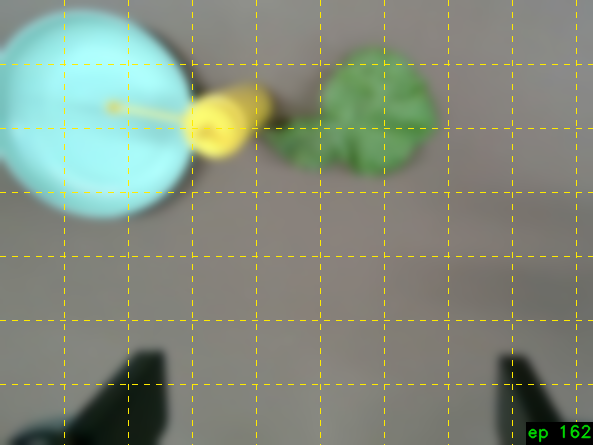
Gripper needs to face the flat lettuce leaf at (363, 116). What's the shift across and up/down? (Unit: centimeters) Adjust 0.5 centimeters to the right and 5.9 centimeters up.
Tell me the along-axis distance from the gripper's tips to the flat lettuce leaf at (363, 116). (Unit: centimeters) 39.5 centimeters forward.
